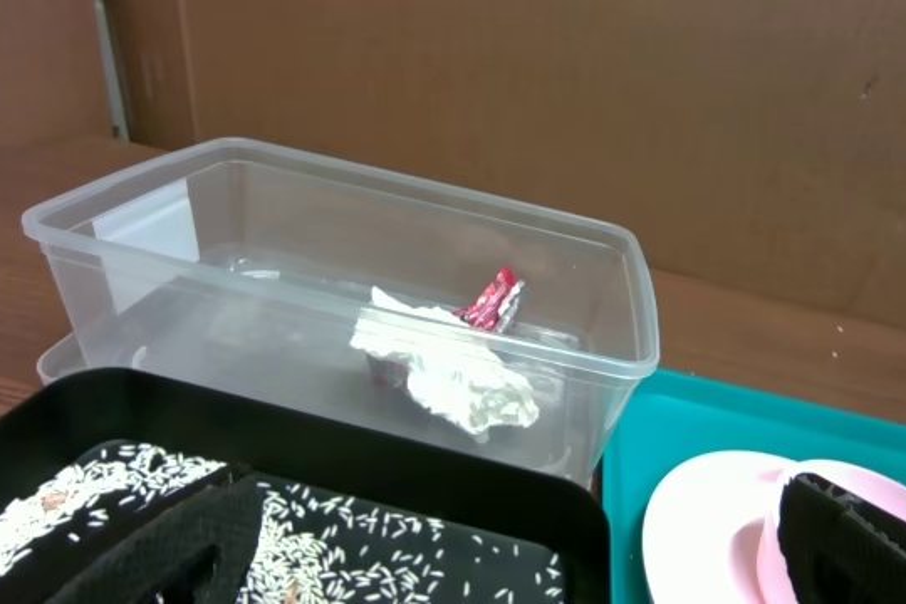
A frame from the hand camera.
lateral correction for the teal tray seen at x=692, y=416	right
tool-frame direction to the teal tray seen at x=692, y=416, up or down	down
